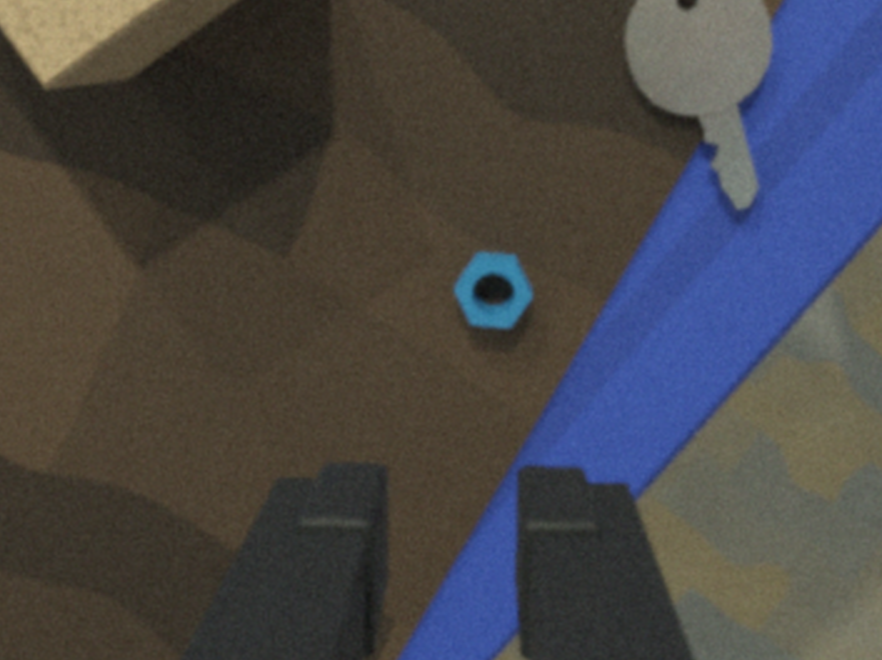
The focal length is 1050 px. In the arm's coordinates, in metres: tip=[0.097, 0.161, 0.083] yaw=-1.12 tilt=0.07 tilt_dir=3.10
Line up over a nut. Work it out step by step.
Nut: pixel (503, 311)
Going straight down, the gripper lands at: (476, 342)
Error right in the image: about 0.006 m
Error up in the image: about 0.008 m
Image right, in the arm's axes = (cos(yaw), sin(yaw)) = (cos(-1.12), sin(-1.12)) = (0.436, -0.900)
Image up, in the arm's axes = (-sin(yaw), cos(yaw)) = (0.900, 0.436)
Move = error right * image right + error up * image up = 0.006 * (0.436, -0.900) + 0.008 * (0.900, 0.436) = (0.010, -0.002) m
Goal = tip + move = (0.097, 0.161) + (0.010, -0.002) = (0.107, 0.159) m
Length of the move = sqrt(0.010^2 + (-0.002)^2) = 0.010 m
Lined up already (within 0.02 m)? 0.010 < 0.02, so yes
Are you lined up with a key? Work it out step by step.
Key: pixel (703, 61)
Going straight down, the gripper lands at: (476, 342)
Error right in the image: about 0.041 m
Error up in the image: about 0.056 m
Image right, in the arm's axes = (cos(yaw), sin(yaw)) = (cos(-1.12), sin(-1.12)) = (0.436, -0.900)
Image up, in the arm's axes = (-sin(yaw), cos(yaw)) = (0.900, 0.436)
Move = error right * image right + error up * image up = 0.041 * (0.436, -0.900) + 0.056 * (0.900, 0.436) = (0.068, -0.012) m
Goal = tip + move = (0.097, 0.161) + (0.068, -0.012) = (0.165, 0.149) m
Length of the move = sqrt(0.068^2 + (-0.012)^2) = 0.069 m
Lined up (within 0.02 m)? 0.069 >= 0.02, so no
